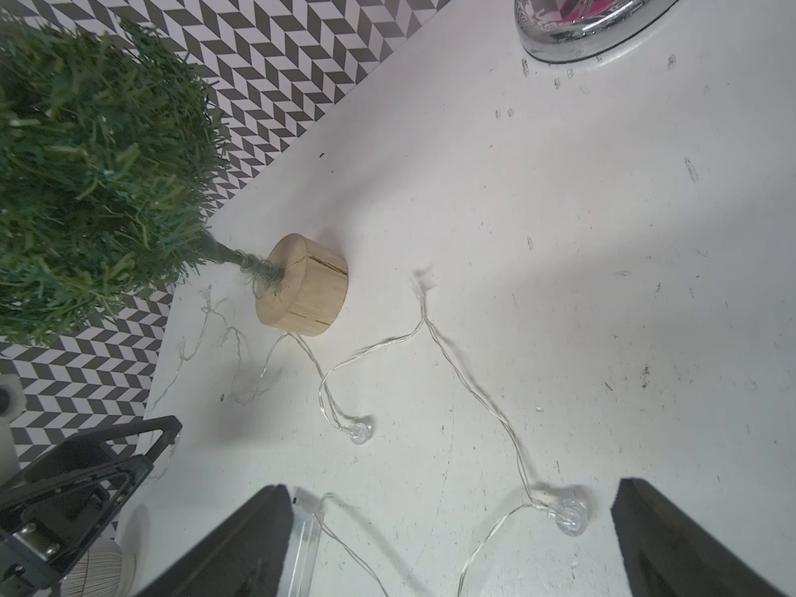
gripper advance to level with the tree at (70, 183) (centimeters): 11.8
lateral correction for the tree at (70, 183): left
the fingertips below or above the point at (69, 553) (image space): above
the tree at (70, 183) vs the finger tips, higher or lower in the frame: higher
